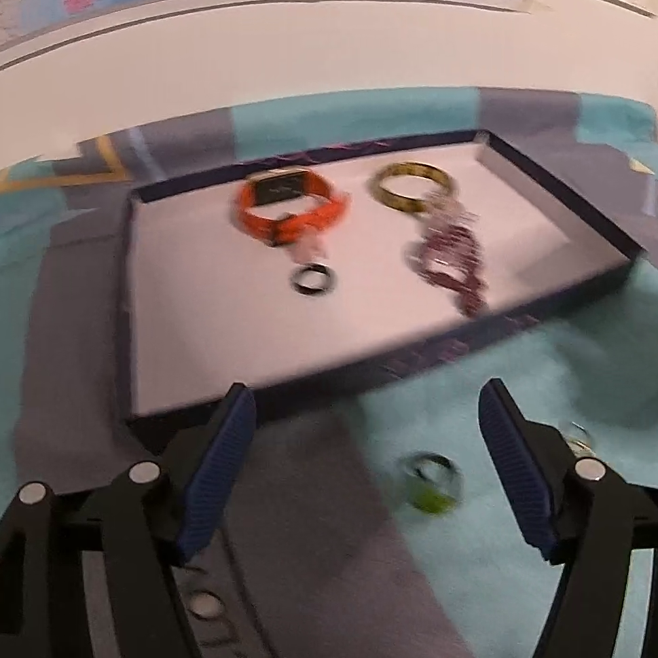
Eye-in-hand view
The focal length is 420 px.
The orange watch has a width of 7.3 centimeters.
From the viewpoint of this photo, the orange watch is 28.7 centimeters away.
